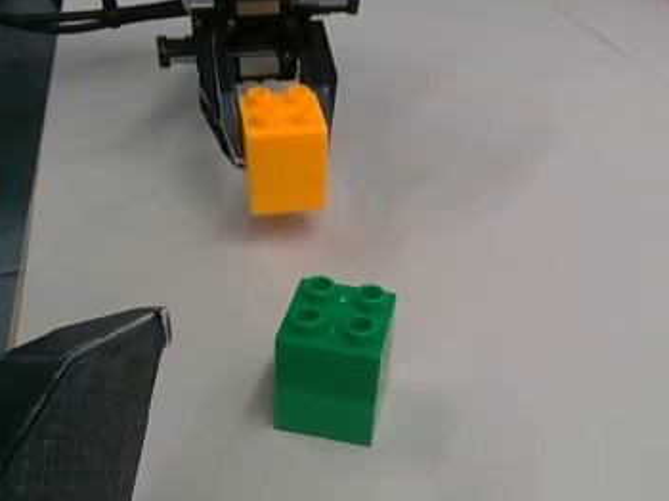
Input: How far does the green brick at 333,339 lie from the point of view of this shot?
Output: The estimated depth of the green brick at 333,339 from the camera is 0.218 m.
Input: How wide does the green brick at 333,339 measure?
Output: The green brick at 333,339 measures 0.032 m across.
